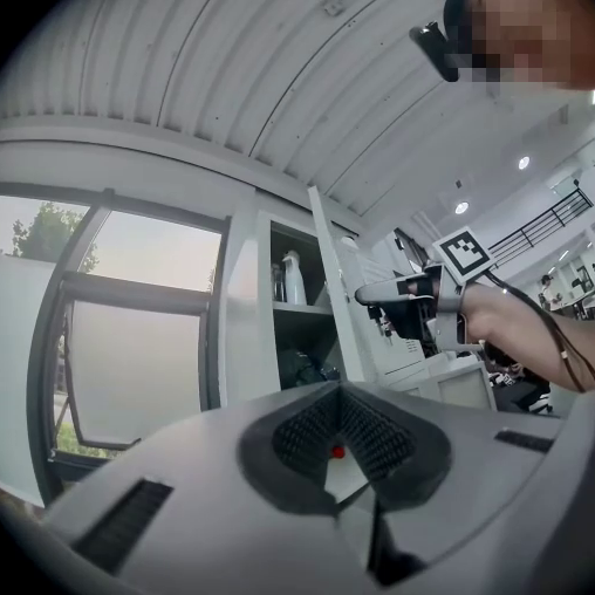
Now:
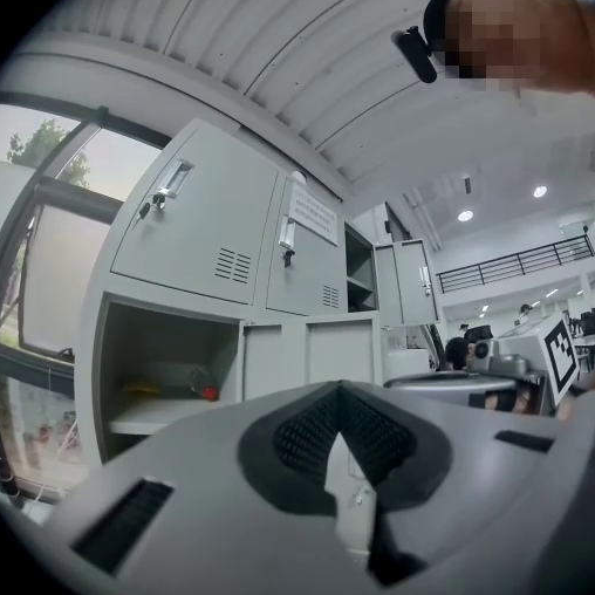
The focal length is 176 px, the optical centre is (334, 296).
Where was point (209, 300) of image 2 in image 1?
hidden
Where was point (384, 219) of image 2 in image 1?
[394, 239]
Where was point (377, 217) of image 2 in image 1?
[387, 237]
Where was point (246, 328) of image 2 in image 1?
hidden
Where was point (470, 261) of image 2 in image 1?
hidden
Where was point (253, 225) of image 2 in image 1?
[354, 309]
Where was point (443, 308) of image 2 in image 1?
hidden
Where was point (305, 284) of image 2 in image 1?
[396, 341]
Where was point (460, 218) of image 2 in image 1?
[457, 211]
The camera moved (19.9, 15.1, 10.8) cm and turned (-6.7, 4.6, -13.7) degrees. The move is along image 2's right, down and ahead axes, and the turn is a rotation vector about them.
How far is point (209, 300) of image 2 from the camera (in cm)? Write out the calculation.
In image 1: hidden, so can't triangulate
Depth by eye ~ 27.4 cm
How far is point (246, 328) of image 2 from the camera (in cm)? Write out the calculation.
In image 1: hidden, so can't triangulate
Depth by eye ~ 31.5 cm
